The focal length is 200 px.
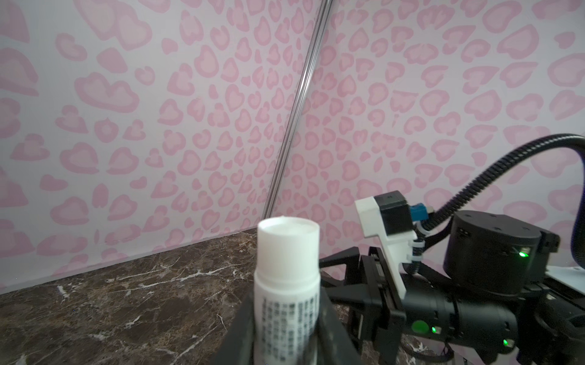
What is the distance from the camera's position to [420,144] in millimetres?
640

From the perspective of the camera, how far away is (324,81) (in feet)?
2.697

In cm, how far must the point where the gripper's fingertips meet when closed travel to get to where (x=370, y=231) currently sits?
13.2

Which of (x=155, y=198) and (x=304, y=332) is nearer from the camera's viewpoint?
(x=304, y=332)

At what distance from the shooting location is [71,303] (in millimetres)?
389

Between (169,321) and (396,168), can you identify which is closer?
(169,321)

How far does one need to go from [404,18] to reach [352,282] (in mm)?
798

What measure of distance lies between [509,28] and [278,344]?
0.859 m

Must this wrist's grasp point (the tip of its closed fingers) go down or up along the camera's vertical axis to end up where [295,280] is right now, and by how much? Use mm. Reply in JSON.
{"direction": "up", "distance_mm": 20}

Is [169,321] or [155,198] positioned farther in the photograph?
[155,198]

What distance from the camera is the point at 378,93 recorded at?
0.710 meters

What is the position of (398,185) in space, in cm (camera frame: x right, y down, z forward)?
(37.4, 1.2, 67.4)

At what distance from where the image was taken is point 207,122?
1.998ft

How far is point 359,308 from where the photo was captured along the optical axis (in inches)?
7.72

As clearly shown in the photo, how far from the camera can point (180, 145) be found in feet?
1.869

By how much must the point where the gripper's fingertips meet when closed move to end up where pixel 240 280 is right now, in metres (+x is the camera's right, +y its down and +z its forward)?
(-0.123, 0.208, 0.481)

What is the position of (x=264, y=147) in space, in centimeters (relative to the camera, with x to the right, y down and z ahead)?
(-8.2, -13.1, 82.3)

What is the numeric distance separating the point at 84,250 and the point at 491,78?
110.4 centimetres

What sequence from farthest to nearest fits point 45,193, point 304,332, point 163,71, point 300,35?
point 300,35 > point 163,71 > point 45,193 > point 304,332

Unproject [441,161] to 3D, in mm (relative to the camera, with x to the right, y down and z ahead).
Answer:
(467, -58, 610)

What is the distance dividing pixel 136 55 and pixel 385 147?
0.724m

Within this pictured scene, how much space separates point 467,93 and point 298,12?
0.597 m

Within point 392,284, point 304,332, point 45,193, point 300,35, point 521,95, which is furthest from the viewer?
point 300,35

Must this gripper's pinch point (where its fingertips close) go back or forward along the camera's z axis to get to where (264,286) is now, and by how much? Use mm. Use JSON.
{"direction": "back", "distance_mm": 24}

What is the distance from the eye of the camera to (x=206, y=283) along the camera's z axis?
52.9 centimetres

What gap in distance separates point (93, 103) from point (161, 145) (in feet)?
0.484

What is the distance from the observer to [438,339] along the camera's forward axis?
0.201 metres
